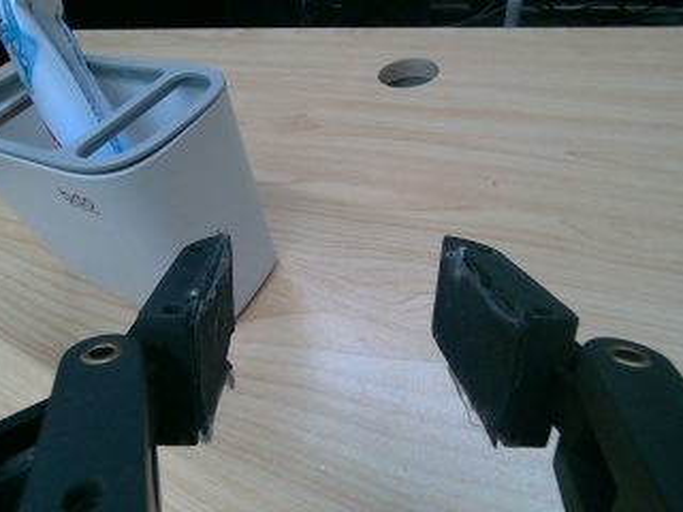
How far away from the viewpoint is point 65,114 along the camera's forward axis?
196 mm

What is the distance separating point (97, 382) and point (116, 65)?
212mm

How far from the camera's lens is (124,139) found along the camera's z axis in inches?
7.37

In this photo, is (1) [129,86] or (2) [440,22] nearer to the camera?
(1) [129,86]

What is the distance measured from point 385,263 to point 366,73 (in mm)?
219

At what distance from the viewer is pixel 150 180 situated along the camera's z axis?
166 mm

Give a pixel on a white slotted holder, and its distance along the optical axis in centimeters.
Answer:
[120, 176], 15.8 centimeters

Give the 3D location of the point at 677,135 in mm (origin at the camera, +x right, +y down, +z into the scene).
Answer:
(201, -73, 297)

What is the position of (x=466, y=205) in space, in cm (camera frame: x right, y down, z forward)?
(7.3, -3.0, 28.1)

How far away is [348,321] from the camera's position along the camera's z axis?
0.237 m

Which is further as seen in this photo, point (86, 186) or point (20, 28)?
point (20, 28)

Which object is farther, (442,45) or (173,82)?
(442,45)

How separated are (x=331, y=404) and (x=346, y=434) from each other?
0.015 metres

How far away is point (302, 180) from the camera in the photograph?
0.319m

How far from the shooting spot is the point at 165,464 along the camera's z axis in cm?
19.9

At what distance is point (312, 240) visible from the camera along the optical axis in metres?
0.279

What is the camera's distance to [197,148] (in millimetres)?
179

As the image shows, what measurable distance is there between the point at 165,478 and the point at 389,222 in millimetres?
178
